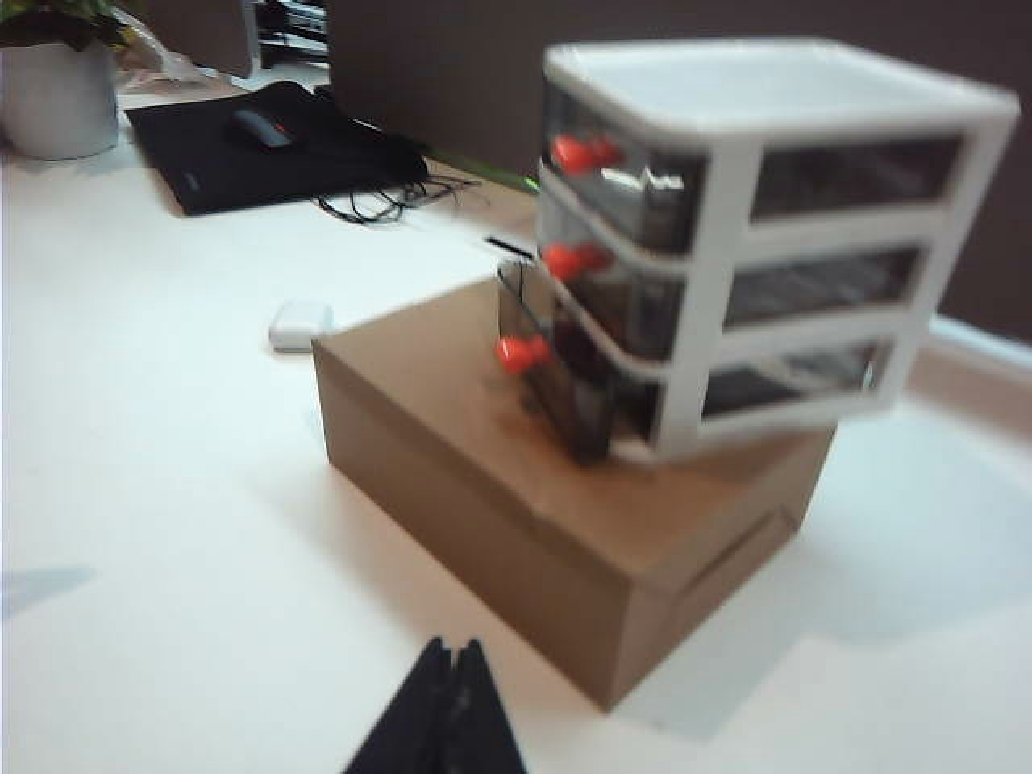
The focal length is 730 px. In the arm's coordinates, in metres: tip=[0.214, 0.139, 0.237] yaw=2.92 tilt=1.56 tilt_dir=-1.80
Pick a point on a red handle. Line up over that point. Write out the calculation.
Red handle: at (518, 355)
Going straight down, the gripper lands: below the image
Gap right in the image ≈ 0.008 m
Gap up in the image ≈ 0.251 m
Image right, in the arm's axes = (cos(yaw), sin(yaw)) = (cos(2.92), sin(2.92)) = (-0.976, 0.220)
Image up, in the arm's axes = (-sin(yaw), cos(yaw)) = (-0.220, -0.976)
Move = gap right * image right + gap up * image up = 0.008 * (-0.976, 0.220) + 0.251 * (-0.220, -0.976) = (-0.063, -0.243) m
Goal = tip + move = (0.214, 0.139) + (-0.063, -0.243) = (0.151, -0.104) m
Distance to move = sqrt((-0.063)^2 + (-0.243)^2) = 0.251 m
Lined up to begin with (within 0.02 m)? 0.251 >= 0.02, so no
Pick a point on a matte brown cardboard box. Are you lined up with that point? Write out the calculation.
Matte brown cardboard box: at (603, 560)
Going straight down, the gripper lands: below the image
Gap right in the image ≈ 0.047 m
Gap up in the image ≈ 0.149 m
Image right, in the arm's axes = (cos(yaw), sin(yaw)) = (cos(2.92), sin(2.92)) = (-0.976, 0.220)
Image up, in the arm's axes = (-sin(yaw), cos(yaw)) = (-0.220, -0.976)
Move = gap right * image right + gap up * image up = 0.047 * (-0.976, 0.220) + 0.149 * (-0.220, -0.976) = (-0.079, -0.135) m
Goal = tip + move = (0.214, 0.139) + (-0.079, -0.135) = (0.135, 0.004) m
Distance to move = sqrt((-0.079)^2 + (-0.135)^2) = 0.156 m
Lined up (within 0.02 m)? 0.156 >= 0.02, so no
